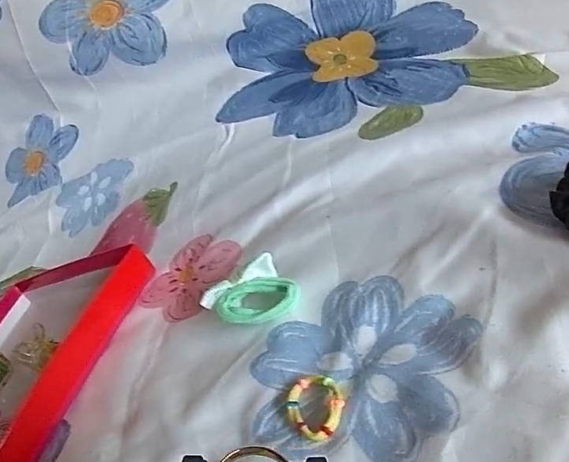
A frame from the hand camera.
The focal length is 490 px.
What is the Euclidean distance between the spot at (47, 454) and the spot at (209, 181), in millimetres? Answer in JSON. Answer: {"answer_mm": 260}
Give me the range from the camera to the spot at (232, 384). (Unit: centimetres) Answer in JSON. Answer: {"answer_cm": 23.6}
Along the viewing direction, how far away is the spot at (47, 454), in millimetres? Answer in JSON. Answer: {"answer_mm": 244}
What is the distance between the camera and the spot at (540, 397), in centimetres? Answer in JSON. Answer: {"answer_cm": 16.3}
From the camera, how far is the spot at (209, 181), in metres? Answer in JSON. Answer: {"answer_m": 0.422}
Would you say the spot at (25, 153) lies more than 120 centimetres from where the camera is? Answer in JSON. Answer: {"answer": false}
